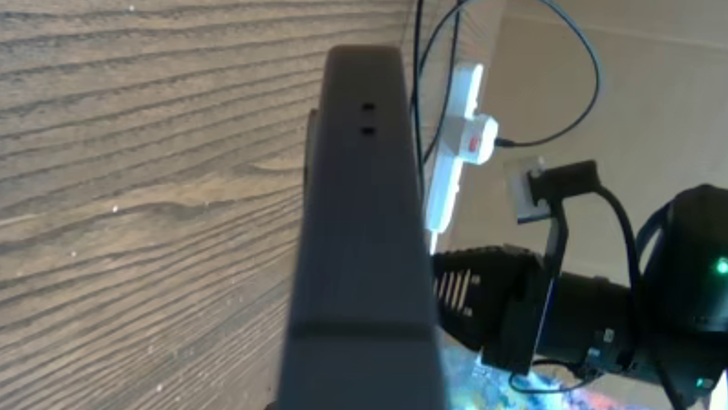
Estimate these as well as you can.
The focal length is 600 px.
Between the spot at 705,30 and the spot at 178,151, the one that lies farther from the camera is the spot at 705,30.
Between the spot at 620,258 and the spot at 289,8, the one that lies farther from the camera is the spot at 620,258.
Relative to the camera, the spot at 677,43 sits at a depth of 936 millimeters.
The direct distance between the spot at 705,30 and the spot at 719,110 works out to 121 millimeters.
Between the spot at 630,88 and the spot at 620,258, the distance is 271 millimeters.
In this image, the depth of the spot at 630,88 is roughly 964 millimeters.
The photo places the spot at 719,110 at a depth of 935 millimeters.
